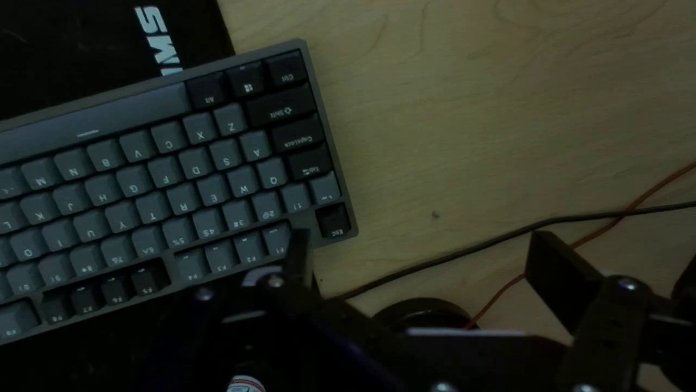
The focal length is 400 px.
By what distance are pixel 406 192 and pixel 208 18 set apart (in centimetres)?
17.9

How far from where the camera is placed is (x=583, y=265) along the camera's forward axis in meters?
0.129

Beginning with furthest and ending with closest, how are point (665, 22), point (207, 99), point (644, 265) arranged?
point (644, 265) → point (665, 22) → point (207, 99)

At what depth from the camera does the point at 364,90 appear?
0.911 ft

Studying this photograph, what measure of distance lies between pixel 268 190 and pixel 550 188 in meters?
0.222

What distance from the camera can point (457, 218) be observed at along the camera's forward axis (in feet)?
1.039

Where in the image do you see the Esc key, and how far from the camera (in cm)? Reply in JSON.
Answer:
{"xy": [333, 219], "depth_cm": 26.4}

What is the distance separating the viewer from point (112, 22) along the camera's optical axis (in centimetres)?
24.5

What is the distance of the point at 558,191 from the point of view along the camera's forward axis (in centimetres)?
32.2

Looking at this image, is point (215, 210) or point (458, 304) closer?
point (215, 210)

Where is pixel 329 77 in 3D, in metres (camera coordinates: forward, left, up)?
(0.272, 0.013, 0.082)

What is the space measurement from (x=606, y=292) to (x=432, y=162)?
19.6cm

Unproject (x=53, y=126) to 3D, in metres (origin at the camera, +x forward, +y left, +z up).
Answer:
(0.235, 0.173, 0.042)

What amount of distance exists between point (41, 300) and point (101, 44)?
16.9cm

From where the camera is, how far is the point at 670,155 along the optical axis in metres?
0.326

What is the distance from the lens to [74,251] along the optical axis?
0.809 ft

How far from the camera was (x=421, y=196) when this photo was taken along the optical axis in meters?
0.307
